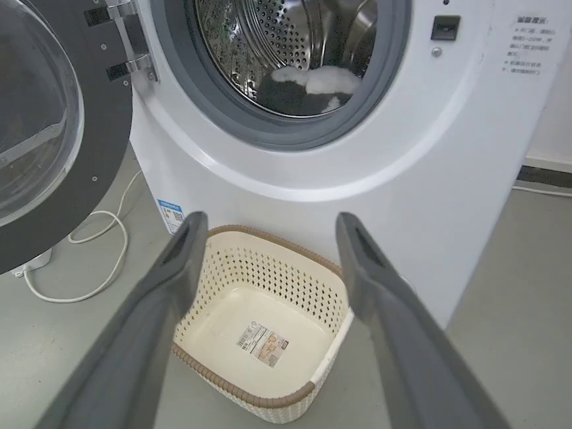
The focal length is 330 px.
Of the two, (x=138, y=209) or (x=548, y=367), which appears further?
(x=138, y=209)

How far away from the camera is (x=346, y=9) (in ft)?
1.892

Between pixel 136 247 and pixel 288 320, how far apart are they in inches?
17.53

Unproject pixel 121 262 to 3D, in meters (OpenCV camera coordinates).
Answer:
(-0.404, 0.118, 0.770)

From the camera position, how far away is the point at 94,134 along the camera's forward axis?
0.466 metres

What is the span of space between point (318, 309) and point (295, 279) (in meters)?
0.069

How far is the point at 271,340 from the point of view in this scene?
59.5 cm

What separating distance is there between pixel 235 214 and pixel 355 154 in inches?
10.42

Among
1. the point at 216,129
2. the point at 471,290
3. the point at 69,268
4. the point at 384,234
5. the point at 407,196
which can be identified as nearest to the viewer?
the point at 407,196

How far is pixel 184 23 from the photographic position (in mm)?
489

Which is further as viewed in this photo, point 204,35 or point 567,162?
point 567,162

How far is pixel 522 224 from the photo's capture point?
770mm

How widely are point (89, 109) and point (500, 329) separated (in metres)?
0.770

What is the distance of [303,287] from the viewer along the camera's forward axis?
1.947 feet

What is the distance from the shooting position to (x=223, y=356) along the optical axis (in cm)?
57.4

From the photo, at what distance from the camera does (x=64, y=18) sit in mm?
397

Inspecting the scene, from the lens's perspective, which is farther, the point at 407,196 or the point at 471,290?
the point at 471,290

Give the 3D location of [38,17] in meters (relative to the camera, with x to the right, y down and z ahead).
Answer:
(-0.294, -0.236, 0.369)

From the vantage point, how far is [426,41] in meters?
0.346

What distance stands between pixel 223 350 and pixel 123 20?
56.2cm

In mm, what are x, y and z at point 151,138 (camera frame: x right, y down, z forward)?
(-251, -143, 600)

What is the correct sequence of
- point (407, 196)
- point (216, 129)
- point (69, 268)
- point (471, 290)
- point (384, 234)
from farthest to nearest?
point (69, 268), point (471, 290), point (216, 129), point (384, 234), point (407, 196)

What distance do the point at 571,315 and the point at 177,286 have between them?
30.22 inches
